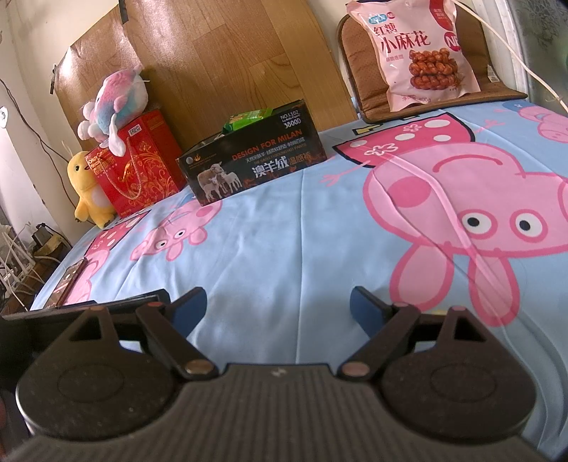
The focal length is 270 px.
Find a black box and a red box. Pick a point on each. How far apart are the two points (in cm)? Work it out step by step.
Black box: at (283, 143), depth: about 33.3 cm
Red box: at (137, 180), depth: about 53.8 cm
Gap in the image plane: about 33.0 cm
Depth gap = 53.8 - 33.3 = 20.5 cm
Straight-line distance = sqrt(gap in the image plane^2 + depth gap^2) = sqrt(33.0^2 + 20.5^2) = 38.8 cm
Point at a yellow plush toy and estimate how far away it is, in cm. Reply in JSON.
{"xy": [95, 204], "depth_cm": 57.2}
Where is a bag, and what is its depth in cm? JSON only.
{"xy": [422, 64], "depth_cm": 35.0}
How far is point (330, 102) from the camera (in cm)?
52.0
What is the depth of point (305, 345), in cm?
14.1
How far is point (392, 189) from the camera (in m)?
0.22
